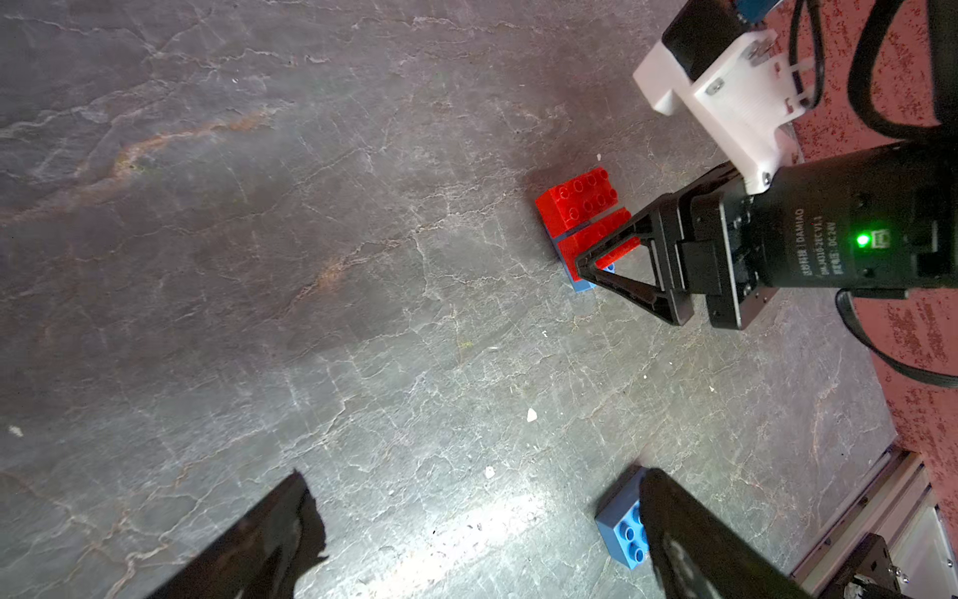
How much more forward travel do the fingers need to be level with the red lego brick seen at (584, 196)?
8.1 inches.
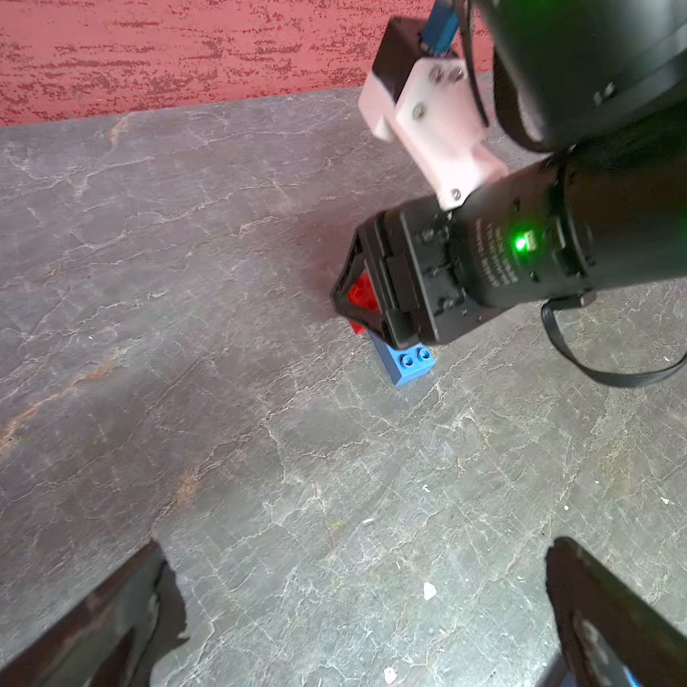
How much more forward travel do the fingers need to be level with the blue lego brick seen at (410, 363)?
7.7 inches.
